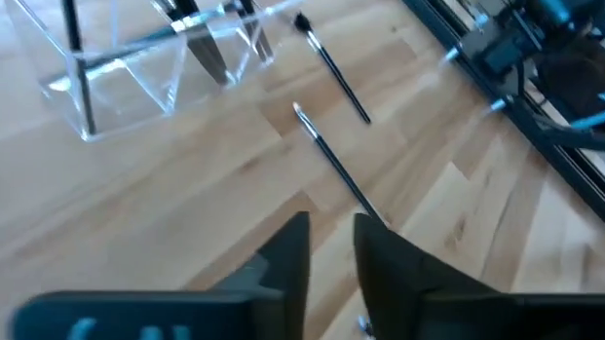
Q1. Identify the one closer to the camera: the spot at pixel [119, 102] or the spot at pixel [559, 215].
A1. The spot at pixel [119, 102].

Q2. Identify the one closer to the camera: the spot at pixel [244, 49] or the spot at pixel [43, 52].
A2. The spot at pixel [43, 52].

Q3. Identify the one closer to the camera: the spot at pixel [288, 85] or the spot at pixel [305, 249].
A3. The spot at pixel [305, 249].

